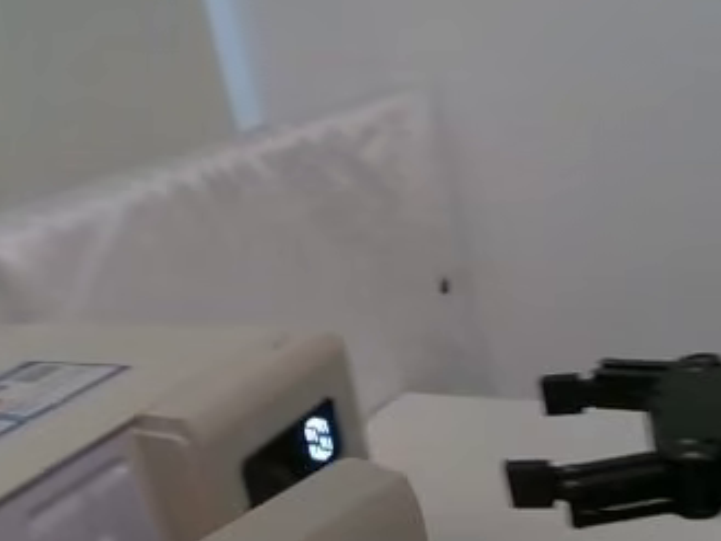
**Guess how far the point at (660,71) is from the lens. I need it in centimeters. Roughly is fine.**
78

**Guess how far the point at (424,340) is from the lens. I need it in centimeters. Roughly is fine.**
90

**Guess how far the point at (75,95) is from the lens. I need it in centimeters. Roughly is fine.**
75

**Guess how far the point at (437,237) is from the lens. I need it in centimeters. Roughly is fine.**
90

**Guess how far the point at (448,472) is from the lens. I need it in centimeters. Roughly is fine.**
71

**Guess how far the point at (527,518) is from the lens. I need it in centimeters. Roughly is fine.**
62

